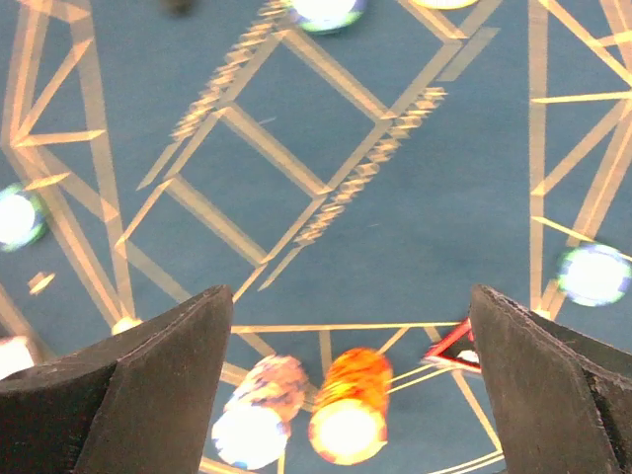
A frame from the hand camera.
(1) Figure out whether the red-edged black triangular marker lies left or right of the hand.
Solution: Right, as far as I can tell.
